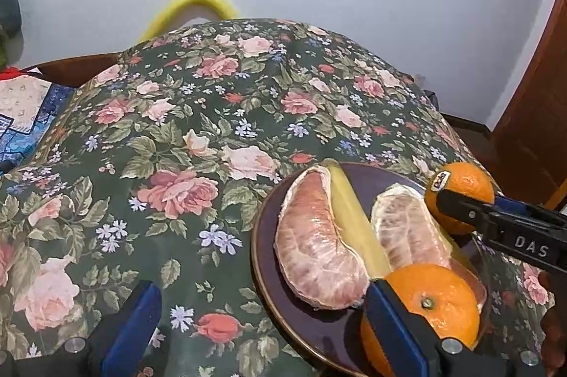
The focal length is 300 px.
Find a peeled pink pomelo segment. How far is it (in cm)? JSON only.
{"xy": [322, 269], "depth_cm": 16.6}
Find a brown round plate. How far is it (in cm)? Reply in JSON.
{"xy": [327, 335], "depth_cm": 16.0}
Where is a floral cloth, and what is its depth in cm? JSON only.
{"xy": [150, 177], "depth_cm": 23.0}
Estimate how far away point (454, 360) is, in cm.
6.2
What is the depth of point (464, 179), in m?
0.193
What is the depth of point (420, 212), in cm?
19.0
